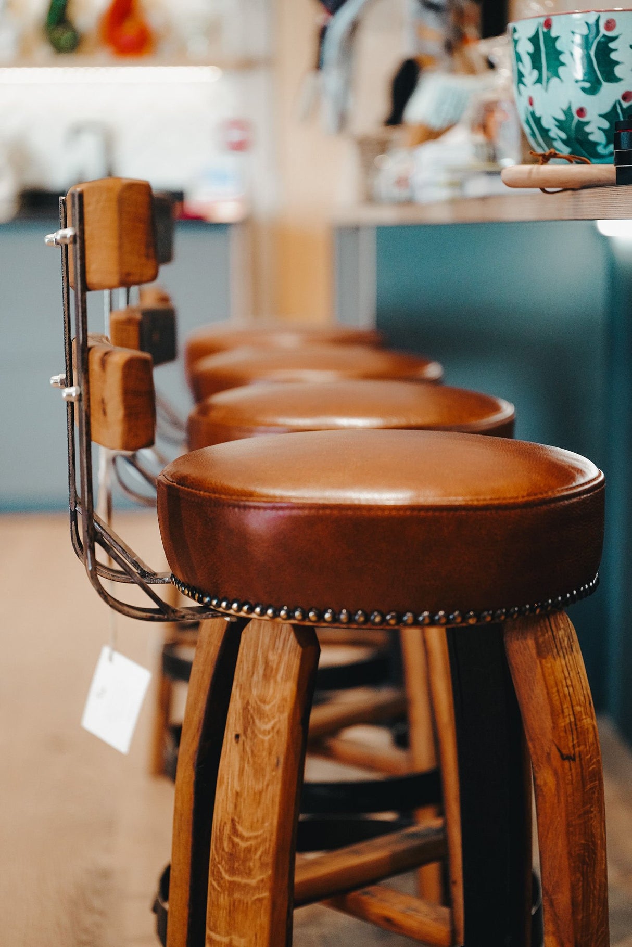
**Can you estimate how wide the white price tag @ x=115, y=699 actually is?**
0.2 feet

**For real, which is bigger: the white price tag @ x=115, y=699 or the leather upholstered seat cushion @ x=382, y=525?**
the leather upholstered seat cushion

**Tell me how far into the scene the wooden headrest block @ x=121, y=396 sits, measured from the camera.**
4.8 feet

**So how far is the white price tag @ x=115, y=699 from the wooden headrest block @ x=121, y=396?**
1.1 feet

